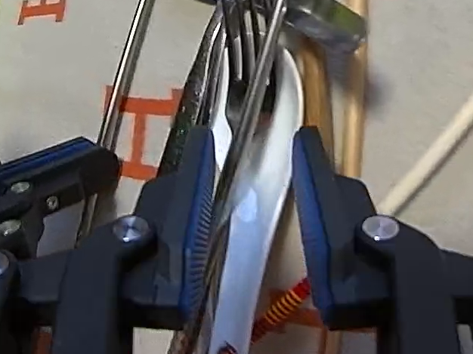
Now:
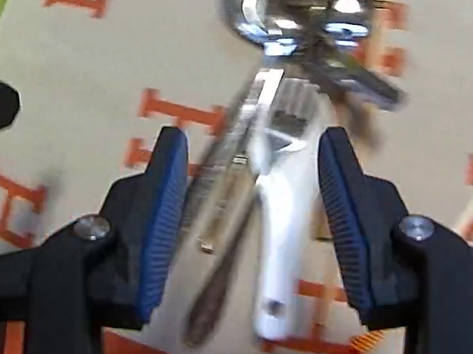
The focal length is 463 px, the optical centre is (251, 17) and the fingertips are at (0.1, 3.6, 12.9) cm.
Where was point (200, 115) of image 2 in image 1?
[159, 105]
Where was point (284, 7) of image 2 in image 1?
out of view
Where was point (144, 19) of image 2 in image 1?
[99, 7]
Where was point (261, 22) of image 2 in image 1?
out of view
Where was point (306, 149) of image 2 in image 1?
[276, 127]
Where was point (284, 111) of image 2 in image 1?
[244, 81]
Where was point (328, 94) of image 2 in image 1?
[293, 43]
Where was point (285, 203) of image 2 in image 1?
[248, 208]
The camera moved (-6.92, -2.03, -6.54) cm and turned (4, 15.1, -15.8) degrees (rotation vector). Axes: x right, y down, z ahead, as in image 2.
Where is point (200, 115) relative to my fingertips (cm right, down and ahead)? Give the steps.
In image 1: (159, 105)
Lens distortion: small
With the camera's turn undone = (159, 105) rotated by (-4, -15.1, 15.8) degrees = (-8, 100)
Disparity in x = -8 - 200 = -208 px
Pixels from centre = -8 - 251 = -259 px
Depth = (focal length × move right - pixels from centre × move ahead) / disparity = (463 × (-6.92) - (-259) × (-6.54)) / (-208) = (-3203.96 - 1693.86) / (-208) = -4897.82 / (-208) = 23.5 cm
Right of the camera ≈ -2.7 cm
Down from the camera ≈ 5.1 cm
From the fingertips = (right, down, depth) - fingertips = (-2.7, 5.1, 23.5) - (0.1, 3.6, 12.9) = (-2.8, 1.5, 10.6) cm
Between the fingers? no
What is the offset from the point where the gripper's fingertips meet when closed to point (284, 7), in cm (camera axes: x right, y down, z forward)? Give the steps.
In image 1: out of view, so can't triangulate
Depth ≈ 24.2 cm
Right of the camera = (x - centre x) × depth / focal length = (284 - 251) × 24.2 / 463 = 1.7 cm
Down from the camera = (y - centre y) × depth / focal length = (7 - 17) × 24.2 / 463 = -0.5 cm
From the fingertips = (right, down, depth) - fingertips = (1.7, -0.5, 24.2) - (0.1, 3.6, 12.9) = (1.6, -4.1, 11.3) cm
Between the fingers? no
